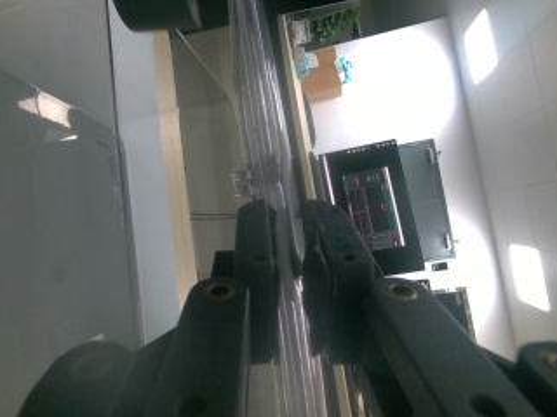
**Which has the larger depth value, the smoky box wall seen at (9,216) or the point at (361,278)?**
Of the smoky box wall seen at (9,216) and the point at (361,278), the one with the larger depth is the smoky box wall seen at (9,216).

**Which has the larger depth value, the point at (103,277) or the lid seen at (270,157)?**
Of the point at (103,277) and the lid seen at (270,157), the one with the larger depth is the point at (103,277).

**Which has the larger depth value, the point at (523,322) or the point at (399,292)?**
Of the point at (523,322) and the point at (399,292), the one with the larger depth is the point at (523,322).

**Which has the larger depth value, the point at (542,42) or the point at (442,82)?**
Of the point at (542,42) and the point at (442,82), the one with the larger depth is the point at (442,82).

**In this picture, how far from the camera is the point at (342,51) (cm)?**
Along the camera's viewing axis, the point at (342,51) is 423.1 cm out.

